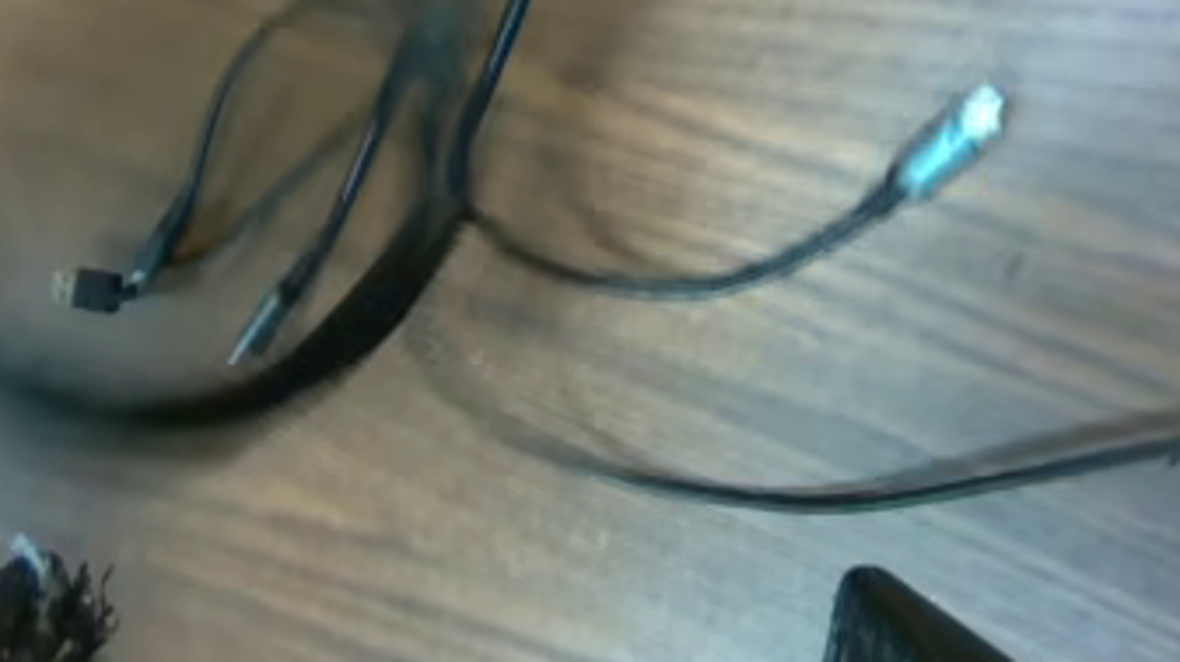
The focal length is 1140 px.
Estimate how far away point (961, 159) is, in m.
0.277
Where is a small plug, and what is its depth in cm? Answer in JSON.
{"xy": [961, 134], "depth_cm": 27.7}
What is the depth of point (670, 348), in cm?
32.2
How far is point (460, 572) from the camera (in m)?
0.366
